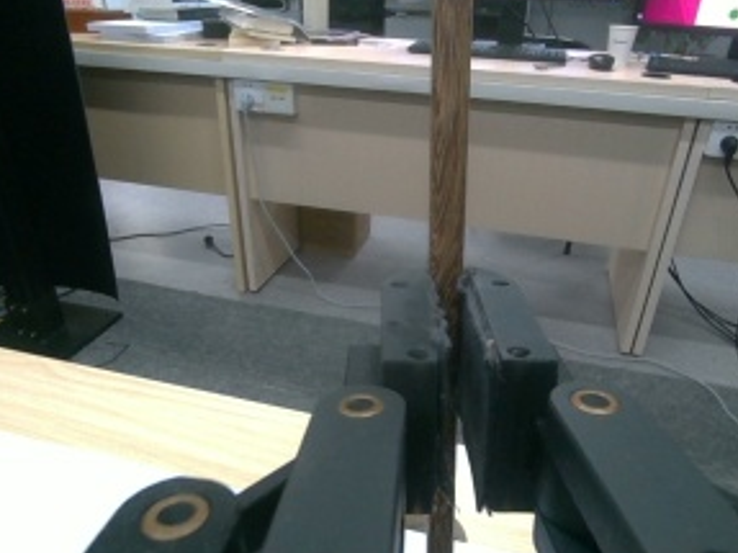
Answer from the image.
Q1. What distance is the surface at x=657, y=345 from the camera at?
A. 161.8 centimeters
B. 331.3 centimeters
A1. A. 161.8 centimeters

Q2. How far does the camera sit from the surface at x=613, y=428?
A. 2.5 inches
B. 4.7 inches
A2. A. 2.5 inches

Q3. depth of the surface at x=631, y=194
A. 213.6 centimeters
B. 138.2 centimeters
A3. B. 138.2 centimeters

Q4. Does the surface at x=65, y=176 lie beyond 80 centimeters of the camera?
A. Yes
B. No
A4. A. Yes

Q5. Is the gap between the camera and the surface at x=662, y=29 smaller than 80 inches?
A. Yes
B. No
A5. A. Yes

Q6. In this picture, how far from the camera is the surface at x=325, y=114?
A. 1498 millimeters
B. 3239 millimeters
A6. A. 1498 millimeters

